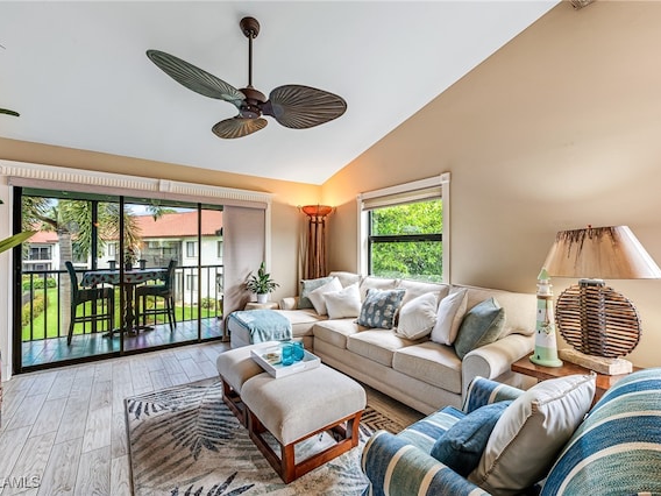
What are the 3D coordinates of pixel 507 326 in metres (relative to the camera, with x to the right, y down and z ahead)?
(1.35, 0.60, 2.29)

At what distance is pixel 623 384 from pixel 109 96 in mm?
3805

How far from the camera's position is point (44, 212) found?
10.9ft

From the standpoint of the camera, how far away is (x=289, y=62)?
2.52 m

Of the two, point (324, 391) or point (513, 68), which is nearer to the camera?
point (324, 391)

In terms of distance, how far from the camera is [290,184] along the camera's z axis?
4754 mm

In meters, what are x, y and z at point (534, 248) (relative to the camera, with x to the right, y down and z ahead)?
(1.73, 0.01, 2.55)

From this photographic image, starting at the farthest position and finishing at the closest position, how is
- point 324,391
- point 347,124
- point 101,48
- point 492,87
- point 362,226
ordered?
point 362,226, point 347,124, point 492,87, point 101,48, point 324,391

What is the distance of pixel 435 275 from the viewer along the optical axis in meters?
3.45

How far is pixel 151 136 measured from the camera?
331 centimetres

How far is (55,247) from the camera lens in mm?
3441

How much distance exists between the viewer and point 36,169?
3.02 metres

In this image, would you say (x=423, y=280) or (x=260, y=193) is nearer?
(x=423, y=280)

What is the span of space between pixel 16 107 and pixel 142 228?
1610 millimetres

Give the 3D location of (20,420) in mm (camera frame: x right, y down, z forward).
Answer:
(-2276, 1272, 2227)

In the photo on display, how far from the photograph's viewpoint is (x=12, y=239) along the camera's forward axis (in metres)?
0.84

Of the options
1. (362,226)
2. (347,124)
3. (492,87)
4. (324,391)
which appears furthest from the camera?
(362,226)

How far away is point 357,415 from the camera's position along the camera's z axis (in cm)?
190

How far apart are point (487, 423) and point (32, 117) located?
13.6 ft

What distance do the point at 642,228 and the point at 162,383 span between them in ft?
13.2

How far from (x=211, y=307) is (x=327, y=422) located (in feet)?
11.5

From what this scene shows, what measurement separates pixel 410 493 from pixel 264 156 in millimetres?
3784

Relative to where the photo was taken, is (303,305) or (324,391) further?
(303,305)
